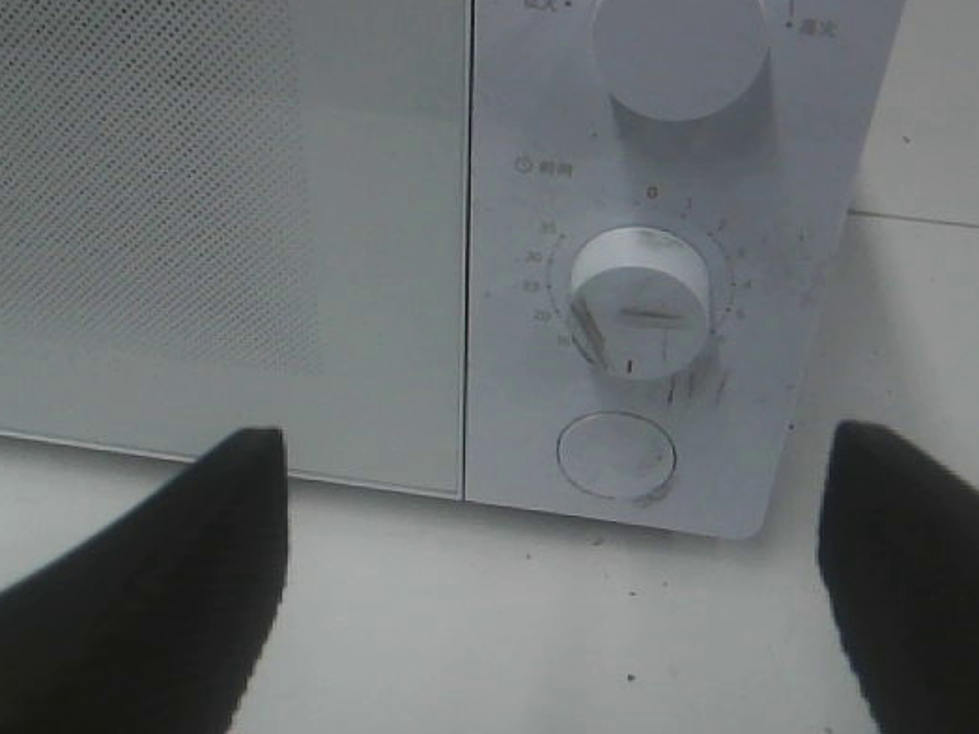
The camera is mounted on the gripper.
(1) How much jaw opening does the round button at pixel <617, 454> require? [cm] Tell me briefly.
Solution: The physical width of the round button at pixel <617, 454> comes out to 3.5 centimeters.
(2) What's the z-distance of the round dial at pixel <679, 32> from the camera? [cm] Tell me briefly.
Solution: The estimated depth of the round dial at pixel <679, 32> from the camera is 19.5 centimeters.
